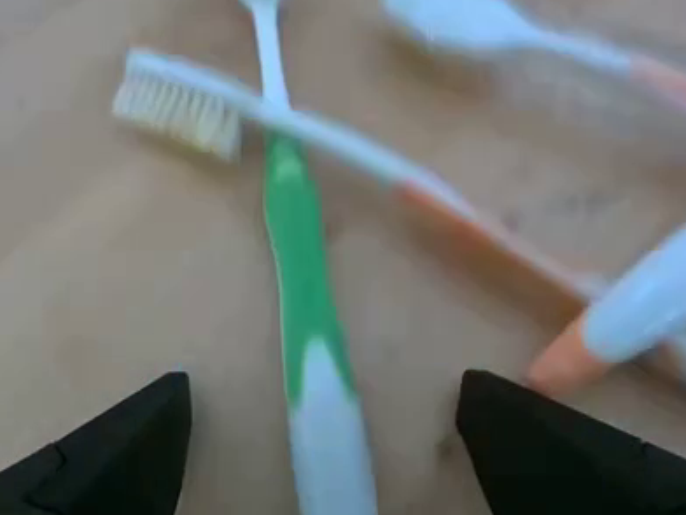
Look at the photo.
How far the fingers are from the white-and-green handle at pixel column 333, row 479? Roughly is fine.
Around 3 centimetres, I'd say.
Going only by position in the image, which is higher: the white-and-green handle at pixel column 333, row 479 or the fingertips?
The fingertips are higher in the image.
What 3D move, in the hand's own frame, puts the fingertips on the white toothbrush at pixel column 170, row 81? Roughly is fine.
You'd move 3 centimetres to the left, 6 centimetres up and 2 centimetres forward.
